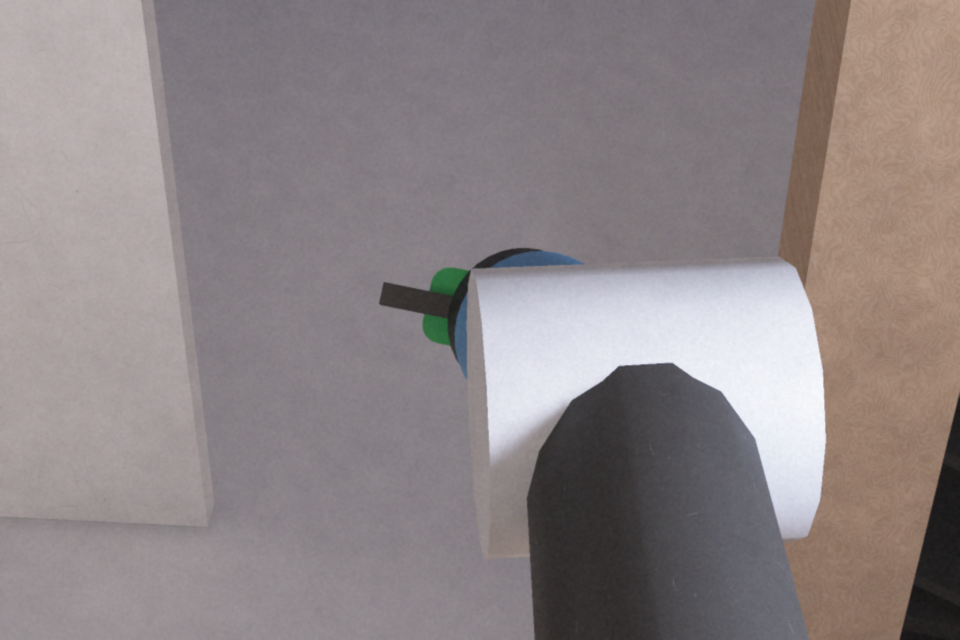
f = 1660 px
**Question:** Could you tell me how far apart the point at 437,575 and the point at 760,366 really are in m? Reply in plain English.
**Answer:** The estimated distance from the point at 760,366 to the point at 437,575 is 1.552 meters.

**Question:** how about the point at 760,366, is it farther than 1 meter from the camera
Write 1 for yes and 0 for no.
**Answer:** 0

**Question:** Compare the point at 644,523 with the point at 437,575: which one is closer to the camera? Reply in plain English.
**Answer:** Comparing the point at 644,523 and the point at 437,575, the smaller distance from the camera belongs to the point at 644,523.

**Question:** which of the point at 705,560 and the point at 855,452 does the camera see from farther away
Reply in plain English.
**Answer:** Between the point at 705,560 and the point at 855,452, the one lying at greater depth is the point at 855,452.

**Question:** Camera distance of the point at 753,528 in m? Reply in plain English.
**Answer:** The point at 753,528 is at a depth of 0.417 meters.

